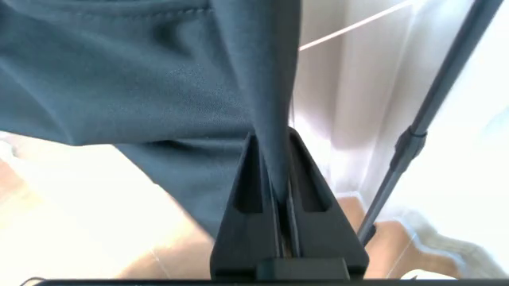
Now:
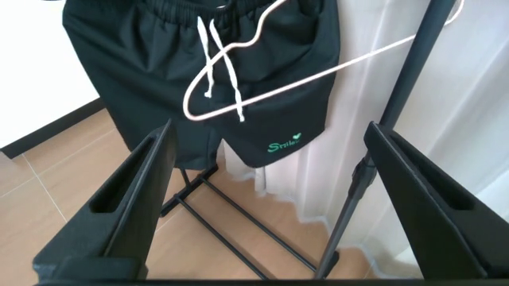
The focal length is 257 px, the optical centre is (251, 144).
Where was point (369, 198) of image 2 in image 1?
[410, 169]
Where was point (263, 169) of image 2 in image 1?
hidden
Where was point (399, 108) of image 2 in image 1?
[457, 64]
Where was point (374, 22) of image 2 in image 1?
out of view
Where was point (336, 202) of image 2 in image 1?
[372, 174]
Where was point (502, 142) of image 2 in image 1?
out of view
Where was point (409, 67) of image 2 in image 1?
[475, 11]
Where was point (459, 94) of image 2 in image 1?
out of view
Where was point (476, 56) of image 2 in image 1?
out of view
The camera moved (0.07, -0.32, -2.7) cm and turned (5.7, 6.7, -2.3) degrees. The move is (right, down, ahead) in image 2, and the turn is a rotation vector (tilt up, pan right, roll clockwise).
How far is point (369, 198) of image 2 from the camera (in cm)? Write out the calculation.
In image 1: (410, 169)
Lens distortion: small
Corrected for the turn = (410, 169) rotated by (-5.7, -6.7, 2.3) degrees = (372, 198)
Disparity in x = 372 - 369 = 3 px, too small to triangulate
Estimated depth ≈ 92.0 cm
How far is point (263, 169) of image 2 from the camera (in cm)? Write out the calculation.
In image 1: hidden, so can't triangulate
Estimated depth ≈ 123.8 cm
